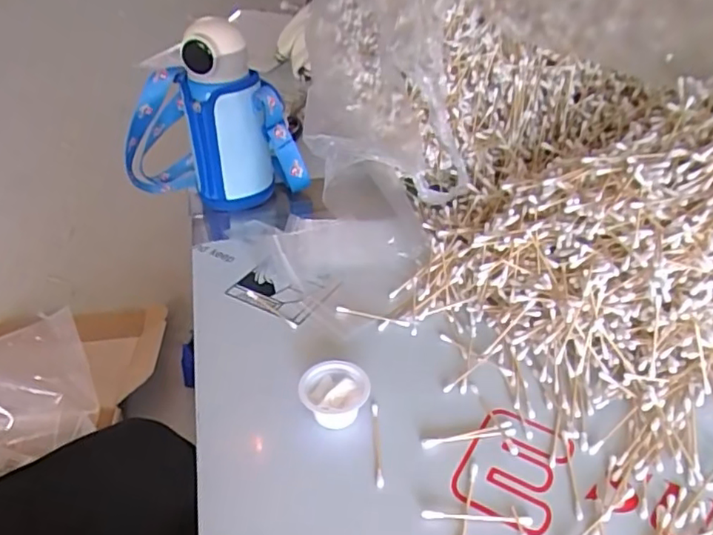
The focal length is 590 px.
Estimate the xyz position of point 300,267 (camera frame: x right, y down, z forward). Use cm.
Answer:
(-5.8, 0.0, 62.0)

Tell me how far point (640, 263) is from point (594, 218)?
0.164 feet

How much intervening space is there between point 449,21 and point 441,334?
358mm

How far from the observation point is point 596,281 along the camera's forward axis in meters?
0.481

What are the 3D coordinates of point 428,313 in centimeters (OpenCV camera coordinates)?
(6.8, 4.4, 55.7)

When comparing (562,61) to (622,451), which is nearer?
(622,451)

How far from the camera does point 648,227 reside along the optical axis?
463mm

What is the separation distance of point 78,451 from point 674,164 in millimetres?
495

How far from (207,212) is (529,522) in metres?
0.513

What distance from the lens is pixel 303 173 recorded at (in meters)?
0.711

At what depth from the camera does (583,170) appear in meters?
0.491

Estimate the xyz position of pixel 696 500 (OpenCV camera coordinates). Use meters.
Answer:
(0.235, 0.161, 0.405)

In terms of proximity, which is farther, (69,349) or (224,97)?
(69,349)

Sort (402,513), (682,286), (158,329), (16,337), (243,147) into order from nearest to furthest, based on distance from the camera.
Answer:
(402,513)
(682,286)
(243,147)
(16,337)
(158,329)

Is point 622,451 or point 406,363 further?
point 406,363

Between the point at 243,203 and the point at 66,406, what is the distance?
49.0 cm

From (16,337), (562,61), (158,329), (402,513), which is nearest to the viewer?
(402,513)

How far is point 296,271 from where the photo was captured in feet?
2.018

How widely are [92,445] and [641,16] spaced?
65.1 cm

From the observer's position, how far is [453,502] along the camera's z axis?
0.409 metres

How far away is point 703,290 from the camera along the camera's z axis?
45.1 centimetres

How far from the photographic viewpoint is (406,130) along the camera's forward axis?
2.098ft

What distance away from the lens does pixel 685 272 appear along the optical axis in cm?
46.3
